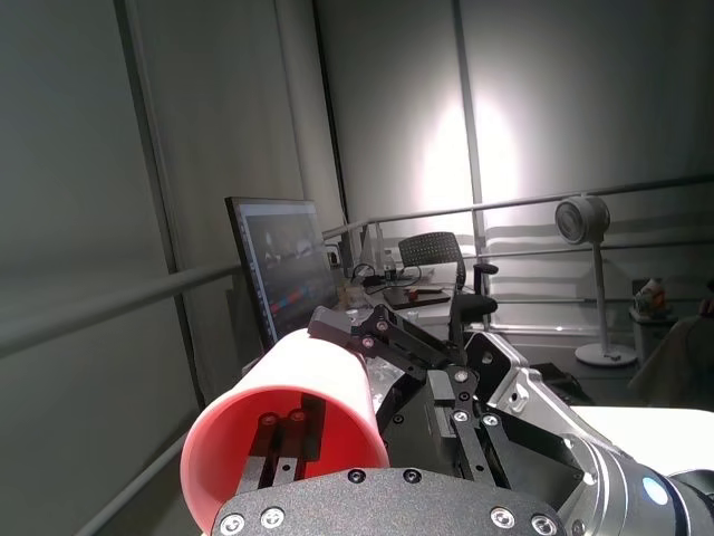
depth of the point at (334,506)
approximately 0.3 feet

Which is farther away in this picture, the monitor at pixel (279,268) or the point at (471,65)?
the point at (471,65)

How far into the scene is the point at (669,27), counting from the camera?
approximately 8.0 feet

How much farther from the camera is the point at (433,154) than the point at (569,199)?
approximately 1.6 feet

